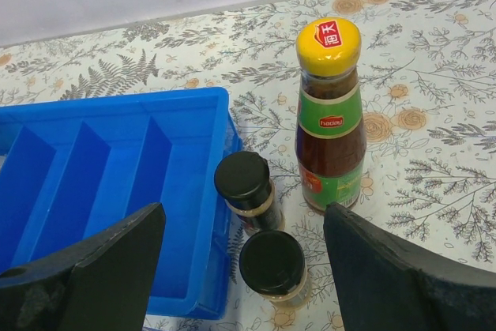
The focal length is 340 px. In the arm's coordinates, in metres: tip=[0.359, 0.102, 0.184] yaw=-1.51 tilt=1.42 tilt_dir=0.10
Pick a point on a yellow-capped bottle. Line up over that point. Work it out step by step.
Yellow-capped bottle: pixel (330, 142)
Going straight down, the gripper lands at: (271, 257)
Offset right in the picture: about 0.044 m
Offset up in the picture: about 0.068 m
Picture right, in the arm's axes = (cos(yaw), sin(yaw)) = (cos(-1.51), sin(-1.51)) = (0.061, -0.998)
Picture up, in the arm's axes = (-sin(yaw), cos(yaw)) = (0.998, 0.061)
Move = offset right * picture right + offset up * picture up = 0.044 * (0.061, -0.998) + 0.068 * (0.998, 0.061) = (0.071, -0.040) m
Target = tip + move = (0.359, 0.102) + (0.071, -0.040) = (0.430, 0.062) m
Length of the move = sqrt(0.071^2 + (-0.040)^2) = 0.081 m
Lined up before moving (within 0.02 m)? 0.081 >= 0.02, so no
